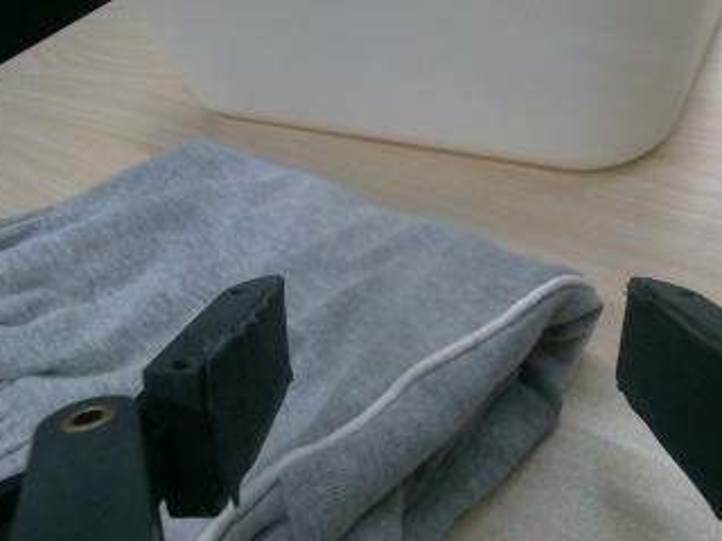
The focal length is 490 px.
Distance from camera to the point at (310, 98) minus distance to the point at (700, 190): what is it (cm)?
6.9
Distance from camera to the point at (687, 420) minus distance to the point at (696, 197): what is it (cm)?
-8.3
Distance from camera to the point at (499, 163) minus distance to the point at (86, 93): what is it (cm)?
-18.9
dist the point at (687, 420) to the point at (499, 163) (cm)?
14.1
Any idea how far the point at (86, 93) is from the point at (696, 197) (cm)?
40.6
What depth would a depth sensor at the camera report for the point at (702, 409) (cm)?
6.9
